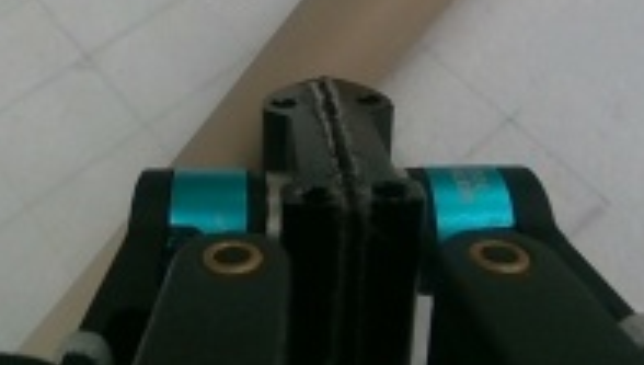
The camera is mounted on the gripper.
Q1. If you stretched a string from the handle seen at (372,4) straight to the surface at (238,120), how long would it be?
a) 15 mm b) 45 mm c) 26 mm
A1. c)

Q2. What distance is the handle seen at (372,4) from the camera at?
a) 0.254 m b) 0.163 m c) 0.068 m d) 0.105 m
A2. d)

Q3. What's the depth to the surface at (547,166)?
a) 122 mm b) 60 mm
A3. a)

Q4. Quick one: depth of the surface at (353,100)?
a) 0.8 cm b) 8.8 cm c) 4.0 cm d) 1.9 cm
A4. b)

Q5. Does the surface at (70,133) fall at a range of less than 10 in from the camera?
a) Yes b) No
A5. a)

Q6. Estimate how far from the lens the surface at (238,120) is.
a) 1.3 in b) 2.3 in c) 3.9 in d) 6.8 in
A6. c)

